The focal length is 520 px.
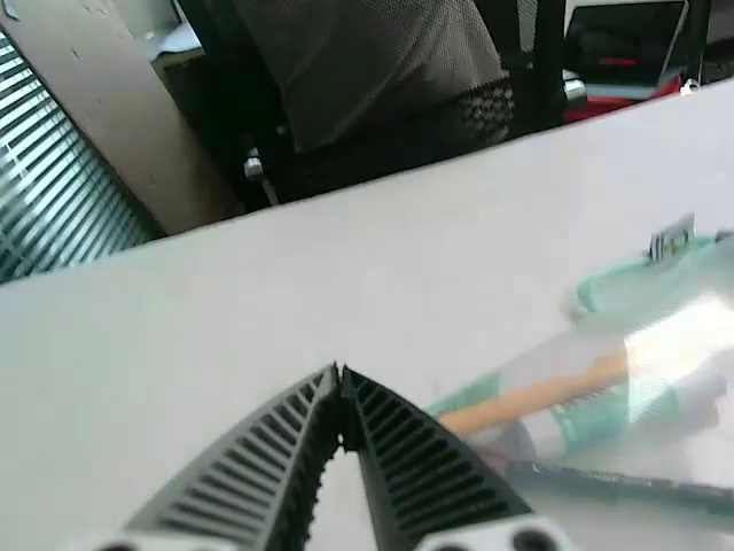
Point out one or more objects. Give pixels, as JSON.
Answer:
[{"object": "pouch", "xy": [660, 346]}]

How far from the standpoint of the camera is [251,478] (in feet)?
0.300

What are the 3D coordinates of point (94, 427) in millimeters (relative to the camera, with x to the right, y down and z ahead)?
(-154, 85, 294)

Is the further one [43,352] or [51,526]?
[43,352]

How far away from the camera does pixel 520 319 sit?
0.874ft

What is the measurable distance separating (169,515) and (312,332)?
0.220m

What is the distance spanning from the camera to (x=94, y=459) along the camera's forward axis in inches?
10.91

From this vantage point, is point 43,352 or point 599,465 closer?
point 599,465

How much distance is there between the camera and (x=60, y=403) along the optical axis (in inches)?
12.47

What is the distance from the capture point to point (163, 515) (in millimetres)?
82

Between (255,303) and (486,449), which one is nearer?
(486,449)

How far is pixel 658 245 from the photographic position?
280 mm

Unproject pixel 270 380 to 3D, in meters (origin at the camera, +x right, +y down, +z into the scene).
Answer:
(-0.053, 0.057, 0.284)

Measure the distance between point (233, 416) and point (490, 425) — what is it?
0.433 feet

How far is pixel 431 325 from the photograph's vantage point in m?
0.280

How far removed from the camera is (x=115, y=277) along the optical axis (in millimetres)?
409

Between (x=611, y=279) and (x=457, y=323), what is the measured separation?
8.3 cm

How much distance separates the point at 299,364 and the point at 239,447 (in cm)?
19.0
